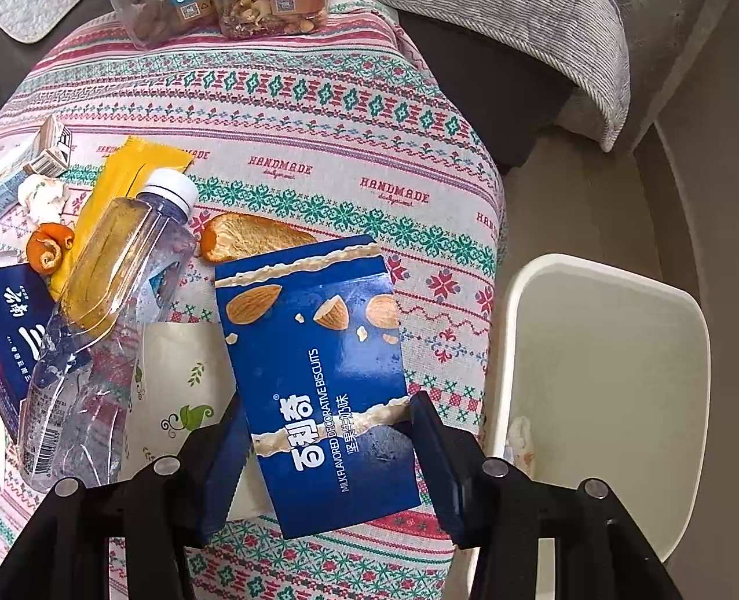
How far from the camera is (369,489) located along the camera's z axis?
11.2cm

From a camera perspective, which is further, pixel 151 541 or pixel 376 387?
pixel 376 387

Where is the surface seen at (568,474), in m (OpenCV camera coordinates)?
(0.248, 0.206, 0.347)

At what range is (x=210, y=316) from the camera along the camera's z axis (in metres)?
0.18

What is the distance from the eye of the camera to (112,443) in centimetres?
15.2

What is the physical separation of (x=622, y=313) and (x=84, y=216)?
405 mm

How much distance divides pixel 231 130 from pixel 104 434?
8.32 inches

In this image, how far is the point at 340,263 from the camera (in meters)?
0.11

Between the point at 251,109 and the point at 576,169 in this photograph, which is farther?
the point at 576,169

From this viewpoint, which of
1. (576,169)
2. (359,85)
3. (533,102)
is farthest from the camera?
(576,169)

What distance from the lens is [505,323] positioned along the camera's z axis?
0.600 feet

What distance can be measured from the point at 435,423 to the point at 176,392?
0.315ft

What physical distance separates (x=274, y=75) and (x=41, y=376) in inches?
9.37

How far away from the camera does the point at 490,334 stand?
0.634ft

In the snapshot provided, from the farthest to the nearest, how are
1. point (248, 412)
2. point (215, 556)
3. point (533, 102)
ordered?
point (533, 102) → point (215, 556) → point (248, 412)

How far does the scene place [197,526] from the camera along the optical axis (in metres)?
0.06

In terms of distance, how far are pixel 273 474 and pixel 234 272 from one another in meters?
0.07

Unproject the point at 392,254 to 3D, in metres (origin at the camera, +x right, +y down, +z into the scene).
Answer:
(0.013, -0.025, 0.195)

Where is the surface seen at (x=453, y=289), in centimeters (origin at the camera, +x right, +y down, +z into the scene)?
(4.5, -0.6, 19.0)

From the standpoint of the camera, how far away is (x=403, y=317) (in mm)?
187

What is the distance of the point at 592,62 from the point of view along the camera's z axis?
214 millimetres

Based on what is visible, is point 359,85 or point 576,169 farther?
point 576,169

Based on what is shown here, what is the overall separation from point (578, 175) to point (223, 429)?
68.1cm
